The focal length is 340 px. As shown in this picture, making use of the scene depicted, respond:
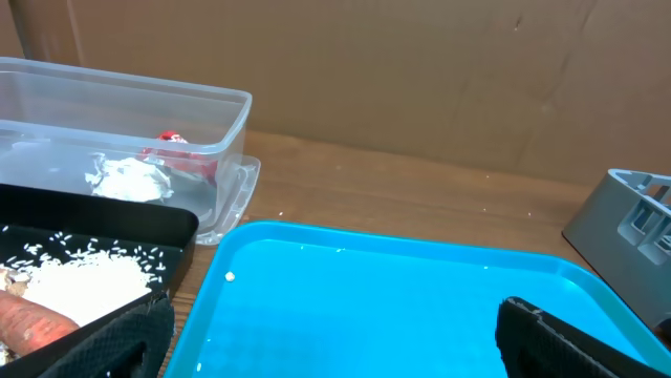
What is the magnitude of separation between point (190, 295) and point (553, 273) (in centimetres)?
38.9

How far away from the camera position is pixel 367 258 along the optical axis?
362 millimetres

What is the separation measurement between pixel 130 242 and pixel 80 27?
430mm

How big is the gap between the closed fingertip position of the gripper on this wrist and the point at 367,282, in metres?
0.245

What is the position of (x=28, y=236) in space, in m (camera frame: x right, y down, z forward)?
(-0.285, 0.043, 0.312)

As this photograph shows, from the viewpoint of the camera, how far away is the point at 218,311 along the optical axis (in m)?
0.277

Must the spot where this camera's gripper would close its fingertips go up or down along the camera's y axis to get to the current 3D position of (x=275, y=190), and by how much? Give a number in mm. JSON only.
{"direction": "up", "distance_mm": 33}

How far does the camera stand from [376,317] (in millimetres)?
298

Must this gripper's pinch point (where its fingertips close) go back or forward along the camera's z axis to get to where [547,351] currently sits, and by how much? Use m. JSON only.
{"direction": "back", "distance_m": 0.021}

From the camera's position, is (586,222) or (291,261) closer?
(291,261)

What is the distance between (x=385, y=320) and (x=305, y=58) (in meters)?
0.423

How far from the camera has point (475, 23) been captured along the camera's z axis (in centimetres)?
51.6

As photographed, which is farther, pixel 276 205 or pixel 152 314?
pixel 276 205

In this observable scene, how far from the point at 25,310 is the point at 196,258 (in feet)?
0.420

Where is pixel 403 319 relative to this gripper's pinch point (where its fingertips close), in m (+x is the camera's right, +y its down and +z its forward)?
(0.059, 0.081, 0.207)

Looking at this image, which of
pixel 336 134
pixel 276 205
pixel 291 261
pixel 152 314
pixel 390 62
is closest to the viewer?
pixel 152 314

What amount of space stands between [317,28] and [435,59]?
0.194 meters

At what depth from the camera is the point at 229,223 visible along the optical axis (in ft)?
1.230

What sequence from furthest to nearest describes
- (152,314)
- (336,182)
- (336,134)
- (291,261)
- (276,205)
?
1. (336,134)
2. (336,182)
3. (276,205)
4. (291,261)
5. (152,314)

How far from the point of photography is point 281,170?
1.640 feet

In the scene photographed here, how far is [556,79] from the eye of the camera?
0.553m

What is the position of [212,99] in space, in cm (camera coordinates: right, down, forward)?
(-16.0, -11.6, 43.5)

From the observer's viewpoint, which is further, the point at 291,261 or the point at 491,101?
the point at 491,101

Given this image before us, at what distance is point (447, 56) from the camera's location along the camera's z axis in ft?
1.772

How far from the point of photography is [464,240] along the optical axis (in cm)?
42.8

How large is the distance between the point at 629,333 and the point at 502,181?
312 mm

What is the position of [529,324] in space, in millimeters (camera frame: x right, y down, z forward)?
(46, 32, 81)
